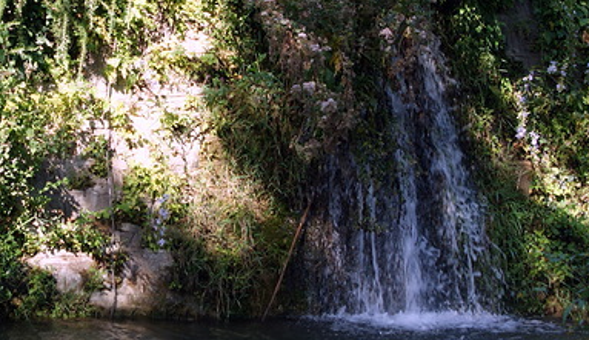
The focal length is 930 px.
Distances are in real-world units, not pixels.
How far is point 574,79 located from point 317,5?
125 inches

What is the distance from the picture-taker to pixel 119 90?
9357 millimetres

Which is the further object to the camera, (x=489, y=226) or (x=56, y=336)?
(x=489, y=226)

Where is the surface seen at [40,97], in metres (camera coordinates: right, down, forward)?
(-2.43, -0.70, 8.82)

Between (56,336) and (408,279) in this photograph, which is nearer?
(56,336)

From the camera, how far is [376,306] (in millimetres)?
8914

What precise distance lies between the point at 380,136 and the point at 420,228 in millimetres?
985

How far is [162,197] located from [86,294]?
113cm

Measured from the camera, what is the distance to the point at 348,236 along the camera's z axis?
29.6 feet

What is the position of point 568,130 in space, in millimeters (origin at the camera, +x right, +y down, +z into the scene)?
(2826, -406, 10035)

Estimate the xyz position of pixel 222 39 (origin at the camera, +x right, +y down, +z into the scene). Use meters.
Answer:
(-0.74, -1.34, 9.61)

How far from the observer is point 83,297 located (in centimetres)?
831

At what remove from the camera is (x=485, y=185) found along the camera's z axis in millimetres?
9641

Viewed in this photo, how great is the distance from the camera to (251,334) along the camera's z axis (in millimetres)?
7910

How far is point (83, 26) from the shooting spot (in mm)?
9123

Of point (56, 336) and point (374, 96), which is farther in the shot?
point (374, 96)

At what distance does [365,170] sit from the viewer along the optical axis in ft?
29.8

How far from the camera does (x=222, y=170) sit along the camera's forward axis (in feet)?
29.3

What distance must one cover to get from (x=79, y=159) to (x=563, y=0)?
18.1ft

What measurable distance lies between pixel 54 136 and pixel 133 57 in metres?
1.42

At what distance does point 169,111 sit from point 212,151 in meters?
0.62
